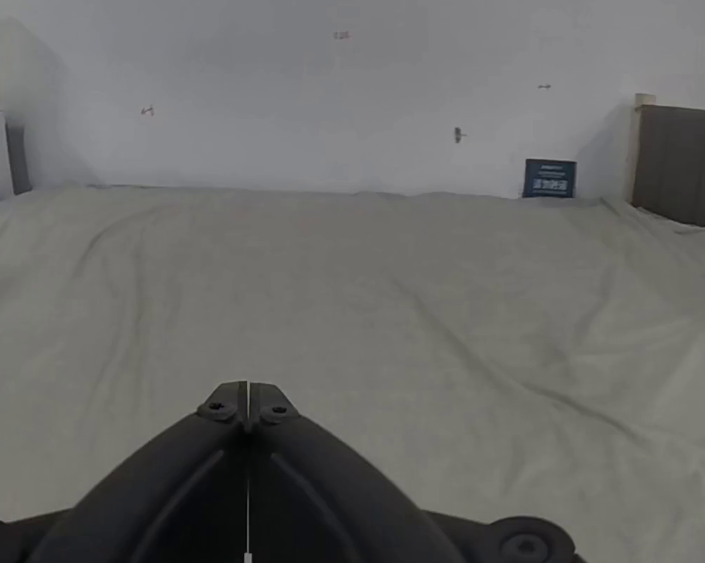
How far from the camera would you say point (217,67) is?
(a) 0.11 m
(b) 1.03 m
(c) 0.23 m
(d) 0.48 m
(b)

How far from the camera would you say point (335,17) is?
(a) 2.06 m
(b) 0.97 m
(b)

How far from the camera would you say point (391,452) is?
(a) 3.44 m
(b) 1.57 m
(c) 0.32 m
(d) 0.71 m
(c)

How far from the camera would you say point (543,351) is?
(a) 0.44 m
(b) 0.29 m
(a)

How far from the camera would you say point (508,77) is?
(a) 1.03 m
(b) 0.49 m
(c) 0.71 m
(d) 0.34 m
(a)

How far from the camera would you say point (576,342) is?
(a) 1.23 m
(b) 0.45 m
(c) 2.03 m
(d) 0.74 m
(b)

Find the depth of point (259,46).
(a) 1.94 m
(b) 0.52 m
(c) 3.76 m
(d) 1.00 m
(d)

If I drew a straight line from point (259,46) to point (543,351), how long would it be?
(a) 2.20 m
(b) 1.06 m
(b)

